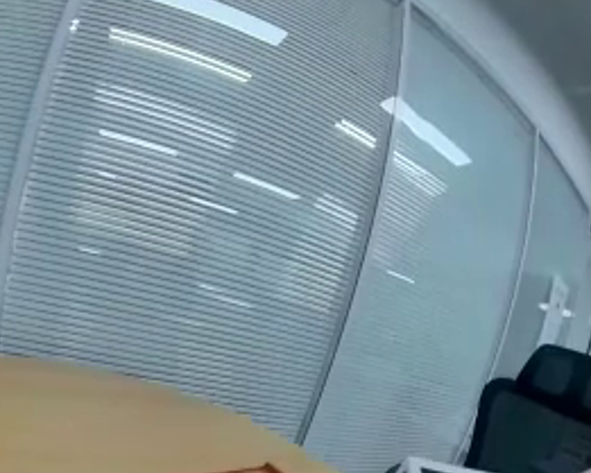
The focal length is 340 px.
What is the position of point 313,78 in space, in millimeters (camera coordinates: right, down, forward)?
(78, -531, 1209)

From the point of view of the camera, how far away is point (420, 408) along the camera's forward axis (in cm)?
146.3

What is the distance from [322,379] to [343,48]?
3.865ft

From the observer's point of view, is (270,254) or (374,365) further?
(374,365)

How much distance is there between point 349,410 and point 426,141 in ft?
3.621

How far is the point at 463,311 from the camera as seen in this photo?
5.250 ft

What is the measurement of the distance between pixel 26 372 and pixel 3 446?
1.060 feet

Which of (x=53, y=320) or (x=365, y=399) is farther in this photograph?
(x=365, y=399)

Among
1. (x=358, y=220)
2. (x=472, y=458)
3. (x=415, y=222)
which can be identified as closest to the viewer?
(x=472, y=458)

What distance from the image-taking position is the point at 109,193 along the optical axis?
0.851m

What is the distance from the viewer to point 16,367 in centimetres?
52.3

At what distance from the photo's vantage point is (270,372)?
1073 mm

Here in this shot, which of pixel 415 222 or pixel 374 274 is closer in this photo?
pixel 374 274

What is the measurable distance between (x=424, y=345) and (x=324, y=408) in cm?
54.5

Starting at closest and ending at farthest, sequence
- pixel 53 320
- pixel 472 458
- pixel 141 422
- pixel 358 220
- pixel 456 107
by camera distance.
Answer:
1. pixel 141 422
2. pixel 53 320
3. pixel 472 458
4. pixel 358 220
5. pixel 456 107

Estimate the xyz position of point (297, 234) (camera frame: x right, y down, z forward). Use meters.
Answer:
(0.008, -0.008, 1.142)

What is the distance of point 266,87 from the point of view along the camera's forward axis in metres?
1.116

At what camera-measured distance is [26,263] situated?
71.5 centimetres

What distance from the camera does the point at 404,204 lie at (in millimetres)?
1390

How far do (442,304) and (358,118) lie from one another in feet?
2.702

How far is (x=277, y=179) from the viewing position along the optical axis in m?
1.113

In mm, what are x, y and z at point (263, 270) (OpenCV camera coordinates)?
(-95, 102, 1073)

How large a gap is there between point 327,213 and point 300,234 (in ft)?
0.413
